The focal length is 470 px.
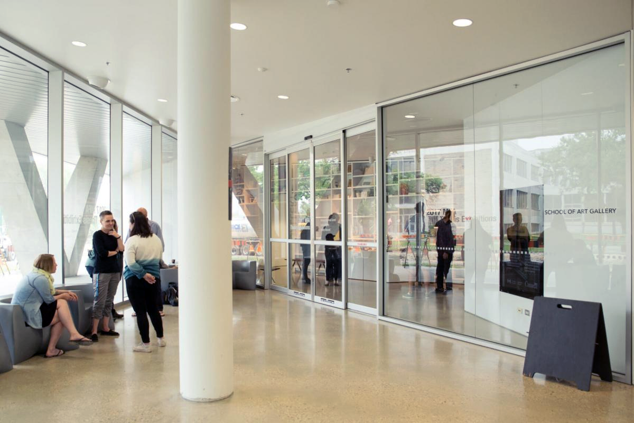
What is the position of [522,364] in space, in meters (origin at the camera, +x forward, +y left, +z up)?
(4.96, -2.16, -1.61)

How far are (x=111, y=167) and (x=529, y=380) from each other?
22.5ft

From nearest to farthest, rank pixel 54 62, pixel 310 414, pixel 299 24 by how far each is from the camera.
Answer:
1. pixel 310 414
2. pixel 299 24
3. pixel 54 62

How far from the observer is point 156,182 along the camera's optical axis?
944 cm

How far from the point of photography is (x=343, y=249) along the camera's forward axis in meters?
8.04

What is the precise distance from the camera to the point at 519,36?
460 cm

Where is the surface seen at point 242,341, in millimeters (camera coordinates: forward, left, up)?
(5754, 908, -1586)

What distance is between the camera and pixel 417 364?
191 inches

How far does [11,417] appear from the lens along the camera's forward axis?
3.45 metres

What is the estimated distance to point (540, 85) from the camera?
5.21 meters

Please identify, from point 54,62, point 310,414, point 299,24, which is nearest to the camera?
point 310,414

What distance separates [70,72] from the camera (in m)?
6.04

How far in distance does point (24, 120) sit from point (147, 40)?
2017mm

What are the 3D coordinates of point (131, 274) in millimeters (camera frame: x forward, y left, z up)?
(5109, 2017, -680)

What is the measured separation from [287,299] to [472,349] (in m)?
4.29

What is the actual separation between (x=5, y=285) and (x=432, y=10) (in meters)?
5.28

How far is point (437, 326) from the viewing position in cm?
632

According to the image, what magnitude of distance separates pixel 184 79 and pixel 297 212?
5817 mm

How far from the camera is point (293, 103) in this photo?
7328 millimetres

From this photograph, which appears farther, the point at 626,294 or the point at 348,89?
the point at 348,89

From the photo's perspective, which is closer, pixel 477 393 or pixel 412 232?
pixel 477 393

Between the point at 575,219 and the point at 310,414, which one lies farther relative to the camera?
the point at 575,219

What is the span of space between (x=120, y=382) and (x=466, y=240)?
4202 millimetres
